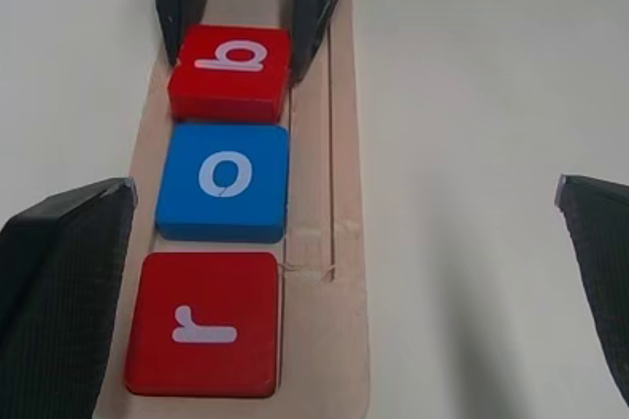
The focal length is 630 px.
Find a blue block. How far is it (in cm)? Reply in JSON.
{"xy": [224, 170], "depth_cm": 15.6}
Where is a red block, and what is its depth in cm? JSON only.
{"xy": [231, 73], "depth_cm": 17.2}
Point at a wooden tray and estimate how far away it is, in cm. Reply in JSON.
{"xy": [320, 399], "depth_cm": 13.0}
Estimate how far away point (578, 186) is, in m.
0.095
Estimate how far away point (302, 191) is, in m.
0.159
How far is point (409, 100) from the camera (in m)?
0.184
